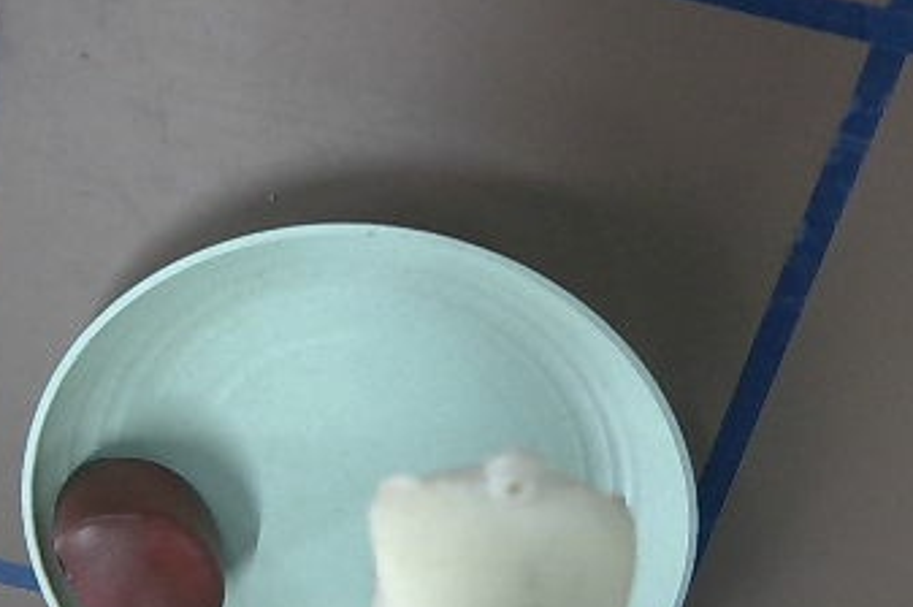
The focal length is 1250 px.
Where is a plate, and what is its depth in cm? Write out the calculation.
Pixel: (293, 367)
Edges: (36, 570), (665, 403)
Apparent size = √((665 − 36)² + (570 − 403)²) = 651 px
Real size ≈ 19.4 cm
Distance from the camera = focal length × real size / apparent size = 1250 × 19.4 / 651 = 37.3 cm
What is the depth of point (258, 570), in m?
0.403
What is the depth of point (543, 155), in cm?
34.7
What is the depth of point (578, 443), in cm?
37.9
